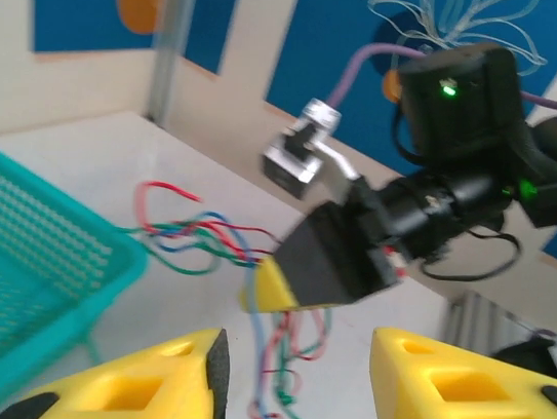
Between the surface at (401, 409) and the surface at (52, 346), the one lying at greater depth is the surface at (52, 346).
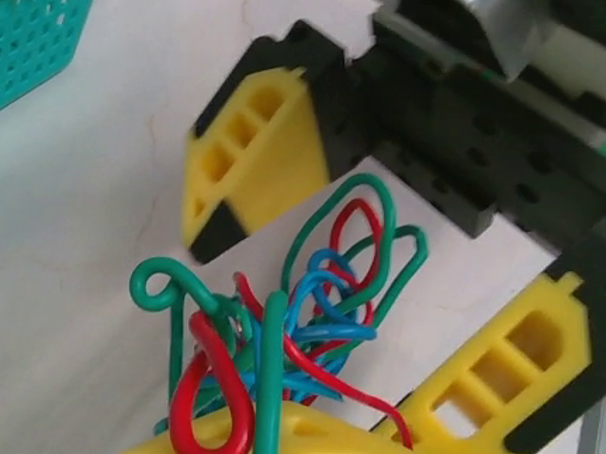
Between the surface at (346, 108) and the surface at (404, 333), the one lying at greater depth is the surface at (404, 333).
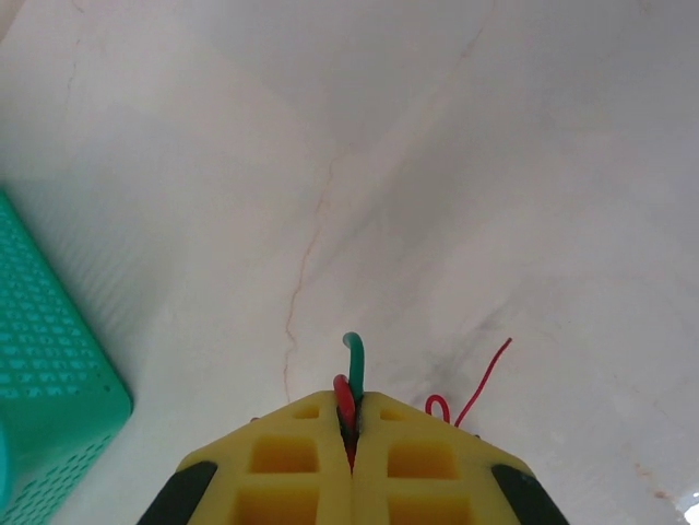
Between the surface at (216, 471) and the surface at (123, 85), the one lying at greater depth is the surface at (123, 85).
